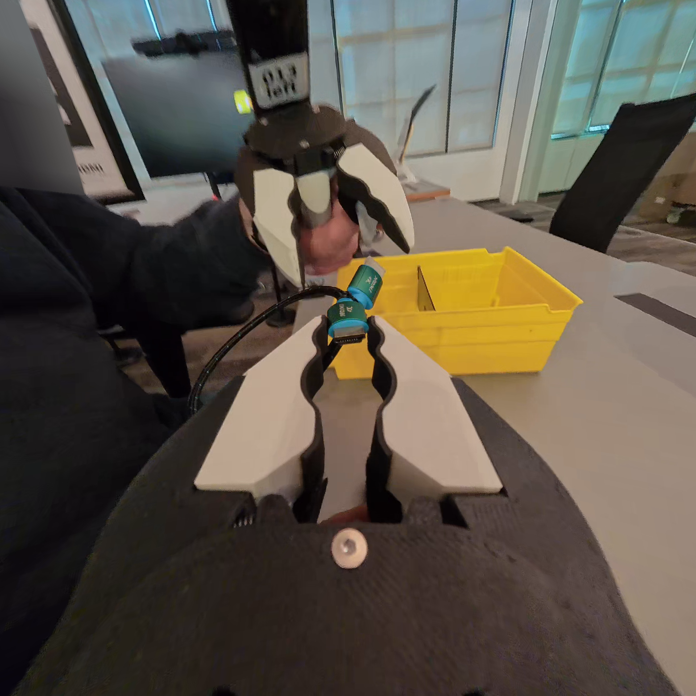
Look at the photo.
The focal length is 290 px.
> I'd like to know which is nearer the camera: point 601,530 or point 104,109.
Point 601,530.
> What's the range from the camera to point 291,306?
2181 millimeters.
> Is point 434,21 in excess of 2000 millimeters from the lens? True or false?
True.
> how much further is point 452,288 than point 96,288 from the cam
186 millimeters.
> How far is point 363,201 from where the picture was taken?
203 millimeters.
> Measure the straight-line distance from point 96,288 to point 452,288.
504 millimeters.
